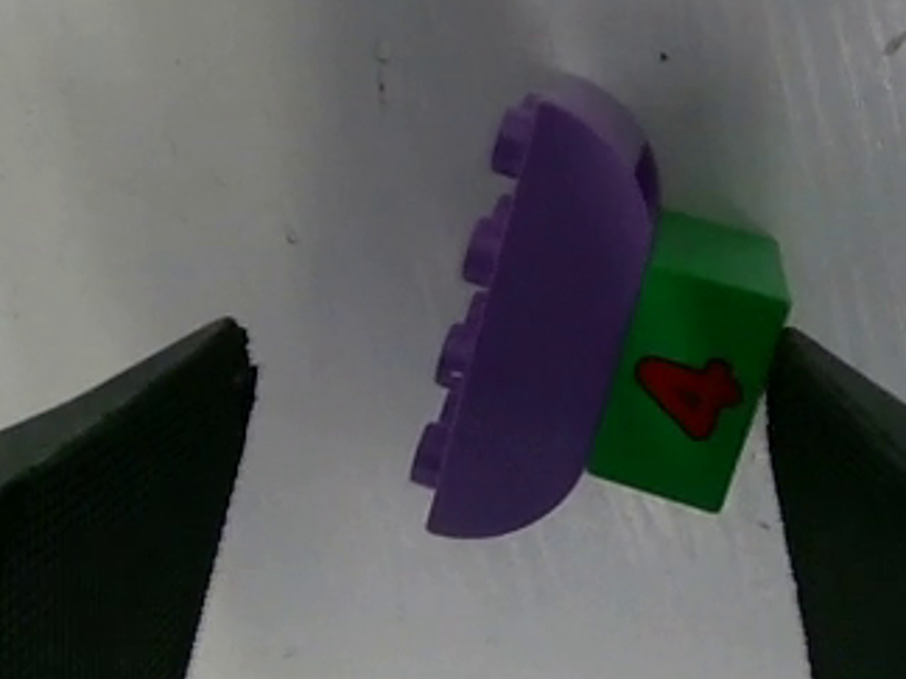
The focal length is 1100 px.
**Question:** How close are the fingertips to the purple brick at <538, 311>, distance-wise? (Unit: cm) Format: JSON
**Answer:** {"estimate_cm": 0.9}

